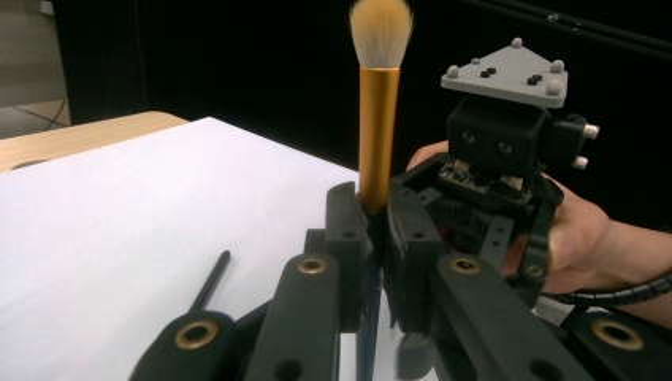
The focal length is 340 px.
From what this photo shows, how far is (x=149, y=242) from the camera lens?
0.916ft

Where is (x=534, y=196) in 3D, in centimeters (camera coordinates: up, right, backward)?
(-0.4, 10.9, -18.5)

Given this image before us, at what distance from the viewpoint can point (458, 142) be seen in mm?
194

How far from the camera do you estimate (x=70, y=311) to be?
20.8 cm

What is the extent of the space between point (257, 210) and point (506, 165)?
0.253 meters

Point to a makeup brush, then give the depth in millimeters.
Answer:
(379, 119), 83 millimeters

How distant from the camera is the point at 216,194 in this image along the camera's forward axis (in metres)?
0.368

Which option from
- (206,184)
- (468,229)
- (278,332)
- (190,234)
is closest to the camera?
(278,332)

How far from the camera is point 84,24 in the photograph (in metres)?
1.051

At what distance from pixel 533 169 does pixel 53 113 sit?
2.057 metres

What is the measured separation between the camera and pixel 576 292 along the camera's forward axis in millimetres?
261

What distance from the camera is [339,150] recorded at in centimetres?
117.0

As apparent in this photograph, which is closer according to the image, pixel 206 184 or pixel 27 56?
pixel 206 184

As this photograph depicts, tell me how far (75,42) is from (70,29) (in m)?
0.039

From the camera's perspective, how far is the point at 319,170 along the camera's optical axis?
49.6 centimetres

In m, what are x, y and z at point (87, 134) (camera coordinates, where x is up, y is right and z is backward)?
(0.073, -0.328, -0.452)

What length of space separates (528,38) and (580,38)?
122mm

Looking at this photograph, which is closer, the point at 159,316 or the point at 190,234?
the point at 159,316

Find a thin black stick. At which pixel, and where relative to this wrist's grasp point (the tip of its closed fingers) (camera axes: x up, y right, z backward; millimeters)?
(210, 280), offset (-61, -104, -141)
